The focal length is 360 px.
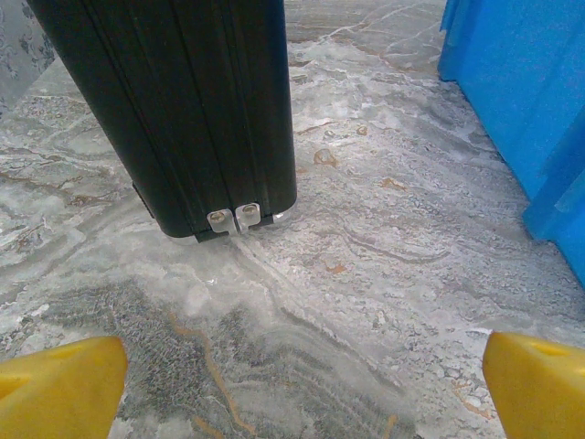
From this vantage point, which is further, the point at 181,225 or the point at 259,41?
the point at 181,225

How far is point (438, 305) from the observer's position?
15.7cm

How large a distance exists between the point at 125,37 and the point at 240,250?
10.9cm

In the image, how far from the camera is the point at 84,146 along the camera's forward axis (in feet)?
0.766

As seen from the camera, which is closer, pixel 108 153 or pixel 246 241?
pixel 246 241

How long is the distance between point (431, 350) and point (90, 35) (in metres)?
0.157

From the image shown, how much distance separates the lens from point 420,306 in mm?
157

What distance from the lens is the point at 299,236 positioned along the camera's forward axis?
0.182 metres

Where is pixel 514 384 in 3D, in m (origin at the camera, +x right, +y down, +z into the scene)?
(0.049, 0.037, 0.080)

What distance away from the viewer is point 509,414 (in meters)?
0.082

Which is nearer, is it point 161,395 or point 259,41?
point 259,41

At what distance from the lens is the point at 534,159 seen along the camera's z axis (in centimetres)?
17.6

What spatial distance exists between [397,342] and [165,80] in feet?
0.423

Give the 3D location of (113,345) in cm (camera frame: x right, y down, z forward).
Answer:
(-4.6, 3.1, 8.9)

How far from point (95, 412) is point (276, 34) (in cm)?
11.0

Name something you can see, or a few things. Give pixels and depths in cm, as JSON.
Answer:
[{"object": "tray wall", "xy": [521, 101], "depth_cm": 18.0}]

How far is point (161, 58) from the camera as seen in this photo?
0.098 m

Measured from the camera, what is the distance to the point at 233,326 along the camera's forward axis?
15.6 cm
